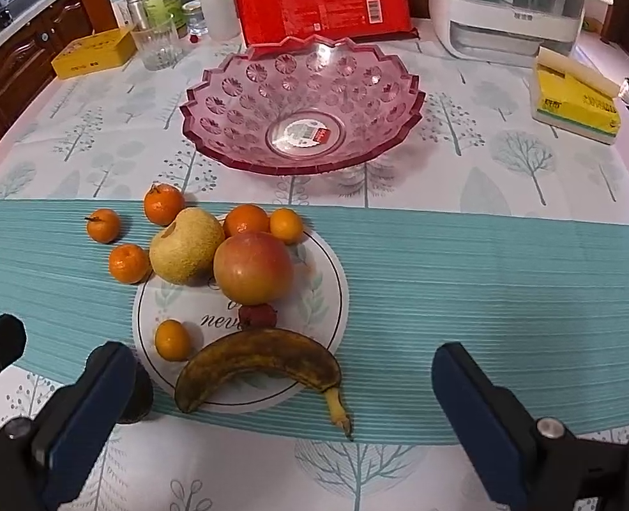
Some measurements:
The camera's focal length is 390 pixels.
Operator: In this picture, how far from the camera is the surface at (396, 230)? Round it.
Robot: About 39cm
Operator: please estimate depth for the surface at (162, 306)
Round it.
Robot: About 35cm
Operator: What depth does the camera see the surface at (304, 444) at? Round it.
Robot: About 28cm
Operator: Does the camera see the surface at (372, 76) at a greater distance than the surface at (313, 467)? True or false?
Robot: True
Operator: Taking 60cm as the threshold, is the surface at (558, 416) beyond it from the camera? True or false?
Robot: False
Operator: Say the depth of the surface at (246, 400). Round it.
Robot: About 30cm
